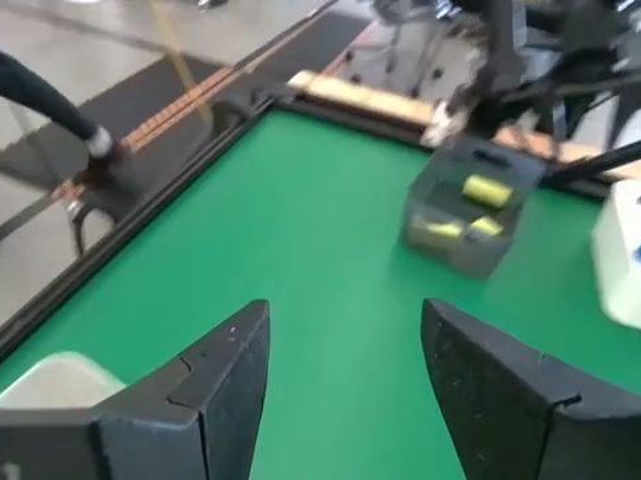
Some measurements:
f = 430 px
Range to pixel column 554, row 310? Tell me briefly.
Depth: 51.7cm.
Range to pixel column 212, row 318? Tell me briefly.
Depth: 46.7cm.
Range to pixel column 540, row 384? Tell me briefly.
Depth: 6.3cm.
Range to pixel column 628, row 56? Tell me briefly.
Depth: 42.4cm.
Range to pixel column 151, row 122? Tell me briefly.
Depth: 223.9cm.
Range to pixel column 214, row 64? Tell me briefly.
Depth: 278.9cm.
